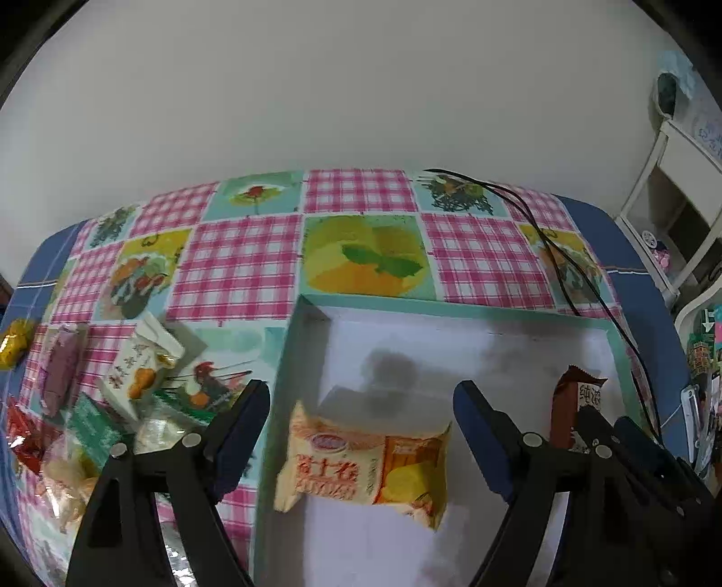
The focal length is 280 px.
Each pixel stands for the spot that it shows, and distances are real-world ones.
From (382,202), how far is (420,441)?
0.242 metres

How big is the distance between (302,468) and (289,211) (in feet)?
0.803

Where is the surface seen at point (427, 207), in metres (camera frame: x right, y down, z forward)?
(0.074, -0.113, 0.286)

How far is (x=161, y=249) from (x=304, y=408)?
9.51 inches

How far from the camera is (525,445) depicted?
0.212 feet

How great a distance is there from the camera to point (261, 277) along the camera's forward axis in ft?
0.753

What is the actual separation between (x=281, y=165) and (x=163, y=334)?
254mm

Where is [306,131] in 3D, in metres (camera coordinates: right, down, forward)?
(-0.066, -0.220, 0.286)

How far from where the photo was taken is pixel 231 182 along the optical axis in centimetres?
30.8

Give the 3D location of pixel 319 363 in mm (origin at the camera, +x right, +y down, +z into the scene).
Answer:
(-28, 37, 192)

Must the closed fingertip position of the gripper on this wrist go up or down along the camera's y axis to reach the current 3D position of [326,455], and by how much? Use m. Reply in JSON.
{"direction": "down", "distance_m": 0.037}

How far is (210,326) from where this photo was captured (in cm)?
20.5

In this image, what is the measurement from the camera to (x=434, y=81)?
240 mm

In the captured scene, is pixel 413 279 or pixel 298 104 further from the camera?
pixel 298 104

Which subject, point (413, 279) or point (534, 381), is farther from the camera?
point (413, 279)

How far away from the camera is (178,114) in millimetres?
233

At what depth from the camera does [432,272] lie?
0.777ft

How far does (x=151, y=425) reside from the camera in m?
0.139

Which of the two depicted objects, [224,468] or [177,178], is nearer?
[224,468]

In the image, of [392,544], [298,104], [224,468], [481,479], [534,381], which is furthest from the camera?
[298,104]

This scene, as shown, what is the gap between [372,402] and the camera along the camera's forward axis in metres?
0.177

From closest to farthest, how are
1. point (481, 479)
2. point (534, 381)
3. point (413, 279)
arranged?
point (481, 479), point (534, 381), point (413, 279)

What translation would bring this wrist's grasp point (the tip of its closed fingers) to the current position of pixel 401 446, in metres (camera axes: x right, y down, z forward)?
(0.022, 0.035, -0.001)

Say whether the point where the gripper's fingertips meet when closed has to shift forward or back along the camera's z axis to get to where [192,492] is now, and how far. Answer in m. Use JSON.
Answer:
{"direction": "back", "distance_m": 0.084}

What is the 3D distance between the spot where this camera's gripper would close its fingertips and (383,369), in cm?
6.3

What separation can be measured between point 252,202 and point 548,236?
36.1 cm

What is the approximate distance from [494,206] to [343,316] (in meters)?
0.242
